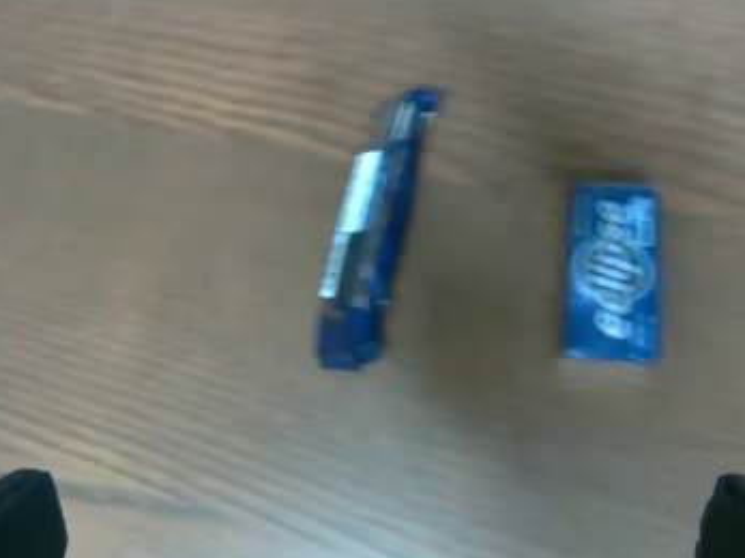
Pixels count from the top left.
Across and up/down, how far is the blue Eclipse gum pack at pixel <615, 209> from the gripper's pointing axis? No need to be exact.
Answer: right: 11 cm / down: 4 cm
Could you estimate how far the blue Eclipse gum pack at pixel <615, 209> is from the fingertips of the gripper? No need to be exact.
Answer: 25 cm
